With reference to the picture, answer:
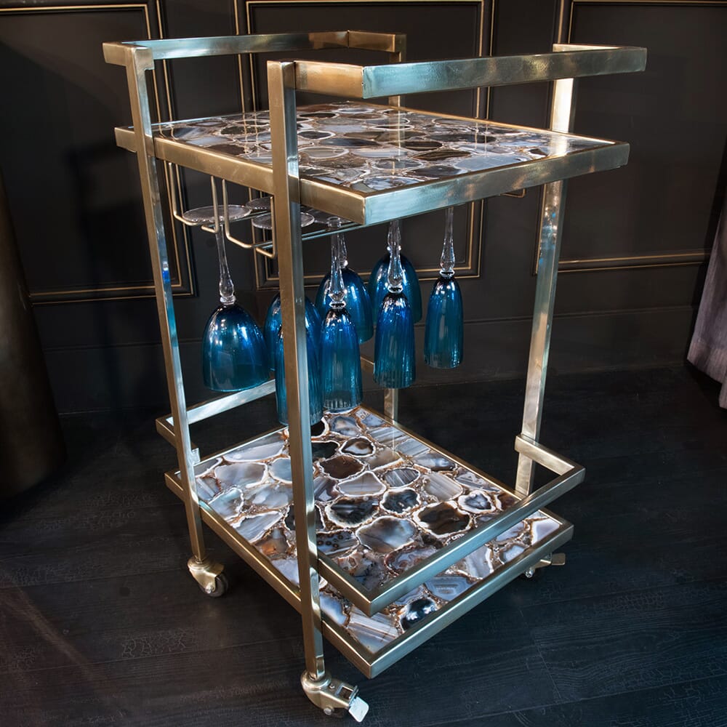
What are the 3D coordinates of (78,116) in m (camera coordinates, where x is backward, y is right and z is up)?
(-1.76, -0.71, 0.61)

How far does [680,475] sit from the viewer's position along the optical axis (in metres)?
1.79

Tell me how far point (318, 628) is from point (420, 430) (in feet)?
2.99

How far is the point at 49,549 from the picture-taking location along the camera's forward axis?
1.56 m

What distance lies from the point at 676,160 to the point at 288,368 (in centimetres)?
164

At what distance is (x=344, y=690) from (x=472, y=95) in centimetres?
147

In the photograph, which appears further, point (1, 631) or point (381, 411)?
point (381, 411)

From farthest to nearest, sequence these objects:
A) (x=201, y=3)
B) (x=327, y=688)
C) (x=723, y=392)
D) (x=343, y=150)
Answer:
(x=723, y=392), (x=201, y=3), (x=327, y=688), (x=343, y=150)

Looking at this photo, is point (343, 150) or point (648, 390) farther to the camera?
point (648, 390)

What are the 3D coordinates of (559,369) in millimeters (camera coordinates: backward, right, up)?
(-2281, 630, -20)

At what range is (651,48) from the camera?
1.91m

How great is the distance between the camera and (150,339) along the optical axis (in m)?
2.04

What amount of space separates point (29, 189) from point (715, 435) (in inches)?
76.3

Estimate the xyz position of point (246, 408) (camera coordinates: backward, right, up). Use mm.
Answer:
(-2094, -345, -134)

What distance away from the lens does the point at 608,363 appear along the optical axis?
2.31 m

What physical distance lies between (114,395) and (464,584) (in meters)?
1.28

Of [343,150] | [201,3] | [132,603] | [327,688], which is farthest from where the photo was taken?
[201,3]

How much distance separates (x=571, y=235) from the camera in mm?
2100

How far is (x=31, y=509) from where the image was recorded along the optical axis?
169 centimetres

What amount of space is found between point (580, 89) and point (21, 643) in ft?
6.10

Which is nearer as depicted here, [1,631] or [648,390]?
[1,631]

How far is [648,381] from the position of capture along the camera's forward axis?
88.0 inches

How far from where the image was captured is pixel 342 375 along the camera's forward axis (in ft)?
3.54
